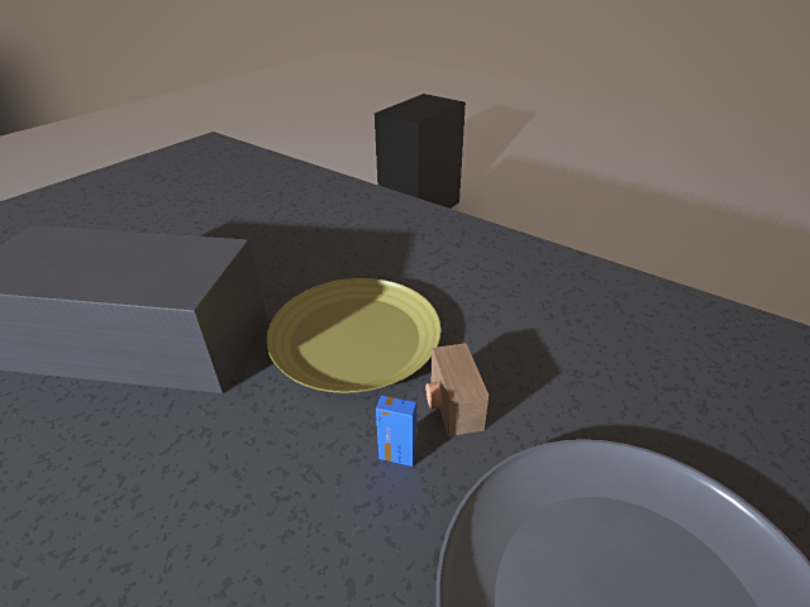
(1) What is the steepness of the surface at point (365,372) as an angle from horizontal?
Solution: 0 deg
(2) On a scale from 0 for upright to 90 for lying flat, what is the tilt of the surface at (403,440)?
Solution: 0 deg
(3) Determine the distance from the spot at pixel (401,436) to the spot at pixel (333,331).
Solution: 17.9 cm
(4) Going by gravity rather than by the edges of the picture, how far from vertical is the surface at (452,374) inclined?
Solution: 90 deg
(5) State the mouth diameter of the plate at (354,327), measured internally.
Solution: 17.3 cm
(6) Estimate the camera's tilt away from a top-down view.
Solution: 52 deg
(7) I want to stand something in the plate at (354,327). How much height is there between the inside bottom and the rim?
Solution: 1.4 cm
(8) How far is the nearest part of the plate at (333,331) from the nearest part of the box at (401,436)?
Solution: 4.9 cm
